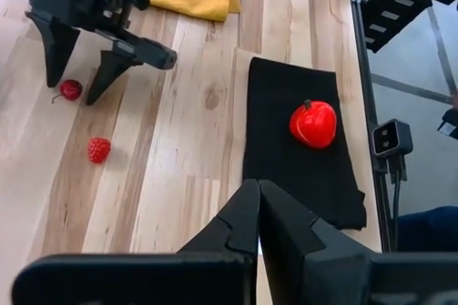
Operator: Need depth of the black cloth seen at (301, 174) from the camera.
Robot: About 37.7 centimeters.
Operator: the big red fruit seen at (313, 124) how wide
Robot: About 6.0 centimeters.
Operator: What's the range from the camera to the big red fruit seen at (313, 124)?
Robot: About 37.1 centimeters.
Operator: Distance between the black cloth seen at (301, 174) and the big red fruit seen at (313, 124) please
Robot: About 6.5 centimeters.
